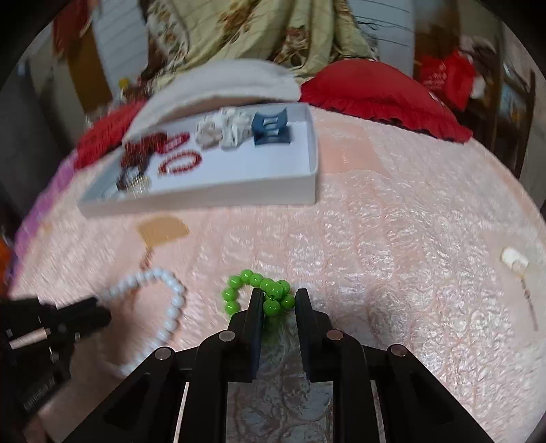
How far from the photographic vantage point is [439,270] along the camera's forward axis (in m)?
0.13

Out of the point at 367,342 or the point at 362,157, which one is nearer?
the point at 367,342

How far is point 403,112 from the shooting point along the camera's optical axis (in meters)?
0.27

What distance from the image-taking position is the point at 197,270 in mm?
154

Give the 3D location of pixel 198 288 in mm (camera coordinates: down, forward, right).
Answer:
(34, 145, -56)

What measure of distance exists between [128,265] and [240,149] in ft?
0.64

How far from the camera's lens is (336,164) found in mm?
216

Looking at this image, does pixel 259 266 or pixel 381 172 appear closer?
pixel 259 266

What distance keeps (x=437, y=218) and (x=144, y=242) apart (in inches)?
11.25

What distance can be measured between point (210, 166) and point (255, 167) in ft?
0.20

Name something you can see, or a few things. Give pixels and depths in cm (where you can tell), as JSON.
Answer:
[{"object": "pink embroidered bedspread", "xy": [393, 238], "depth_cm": 15.1}, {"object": "white pillow", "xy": [222, 88], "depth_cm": 31.2}, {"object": "floral blanket", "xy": [259, 28]}, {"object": "green bead bracelet", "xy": [269, 290]}]

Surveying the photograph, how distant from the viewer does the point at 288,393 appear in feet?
0.32

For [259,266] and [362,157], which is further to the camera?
[362,157]

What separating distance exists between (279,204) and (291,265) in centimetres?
6.3

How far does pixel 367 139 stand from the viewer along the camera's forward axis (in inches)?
9.89

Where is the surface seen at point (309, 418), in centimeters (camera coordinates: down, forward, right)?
(9.8, 8.6, 1.9)

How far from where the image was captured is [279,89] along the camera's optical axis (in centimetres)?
30.2

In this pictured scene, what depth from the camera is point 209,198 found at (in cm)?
18.4
